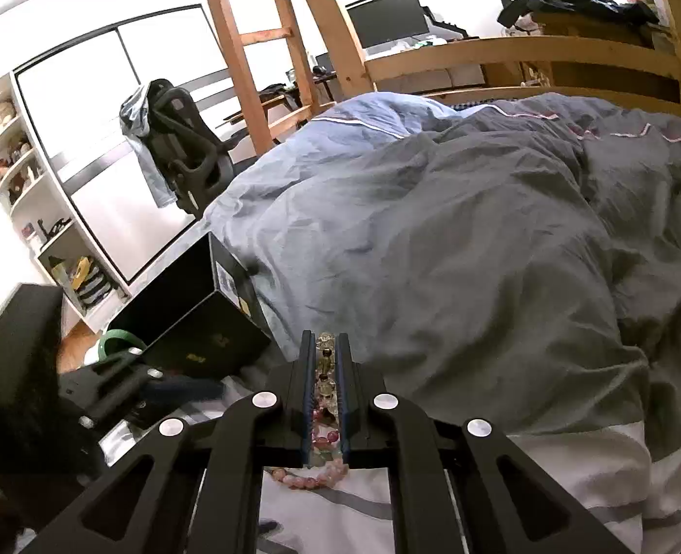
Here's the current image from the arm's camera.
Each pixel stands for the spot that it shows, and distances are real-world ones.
What distance separates the spot at pixel (310, 380) from the spot at pixel (466, 272)? A rough figure will do. Spell it out.
one hundred thirty millimetres

What distance separates the spot at pixel (409, 179) from the spot at pixel (188, 207)? A rough figure will do. Spell it out.
one thousand four hundred eighty-seven millimetres

What distance separates the spot at pixel (261, 67) from the spot at pixel (468, 157)? A rough figure will do. Spell it out.
two thousand five hundred sixty-three millimetres

Give me the range from the camera to the spot at pixel (188, 207). A rough figure will do. Spell it out.
one thousand four hundred sixty-one millimetres

Which is further off, the spot at pixel (310, 380) or the spot at pixel (466, 272)?
the spot at pixel (466, 272)

how far away is the spot at pixel (409, 179) from the camera in this shot
A rough figure will do. Spell it out.
three hundred four millimetres

Tell me whether the spot at pixel (390, 59) is closer to the camera than the spot at pixel (261, 67). Write 1 for yes and 0 for no.
1

